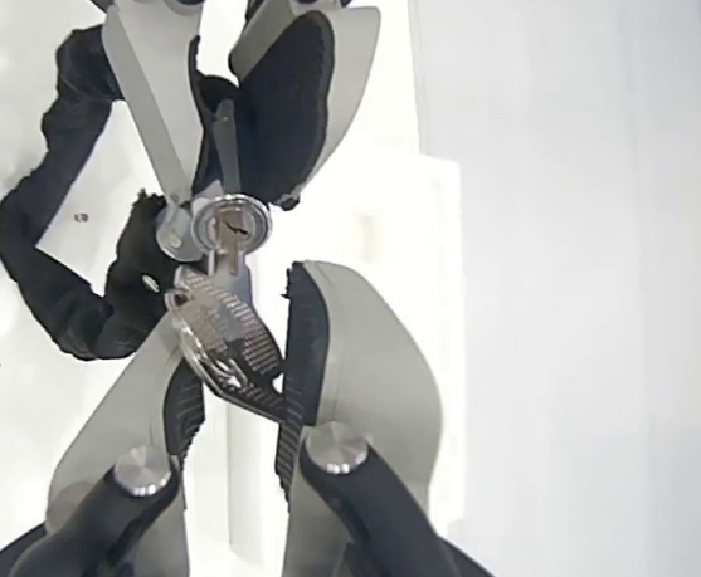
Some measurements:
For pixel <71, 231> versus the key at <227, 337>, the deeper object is pixel <71, 231>.
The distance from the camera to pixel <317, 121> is 0.143 m.
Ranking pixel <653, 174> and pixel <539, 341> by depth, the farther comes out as pixel <653, 174>.
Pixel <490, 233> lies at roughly 1.583 m from the camera.
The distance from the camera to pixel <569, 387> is 1.765 m.
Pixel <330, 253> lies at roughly 0.460 m from the camera.
